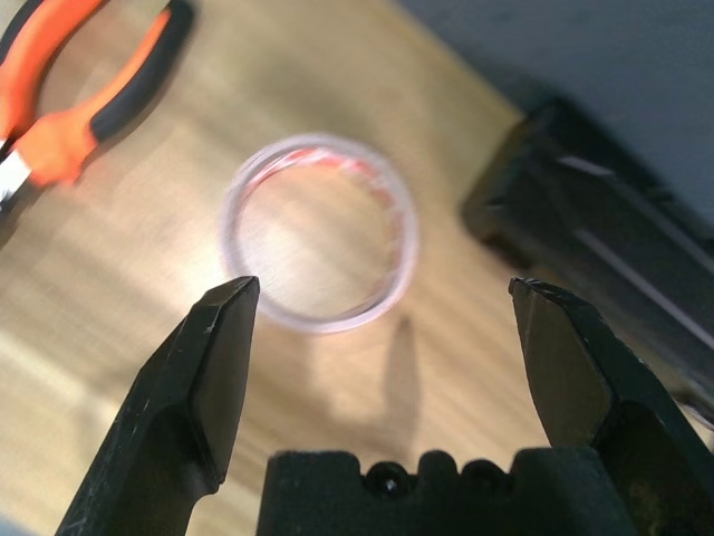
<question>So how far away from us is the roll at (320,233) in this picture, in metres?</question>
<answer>The camera is 0.202 metres from the roll at (320,233).</answer>
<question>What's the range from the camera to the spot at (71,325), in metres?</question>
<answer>Maybe 0.171 metres.</answer>
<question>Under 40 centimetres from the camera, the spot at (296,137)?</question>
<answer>Yes</answer>
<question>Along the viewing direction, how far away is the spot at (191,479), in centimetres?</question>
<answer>I'd say 8.1 centimetres.</answer>
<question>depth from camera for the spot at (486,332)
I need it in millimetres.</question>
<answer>I'd say 217 millimetres.</answer>
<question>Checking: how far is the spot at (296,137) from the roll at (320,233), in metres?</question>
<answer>About 0.046 metres apart.</answer>
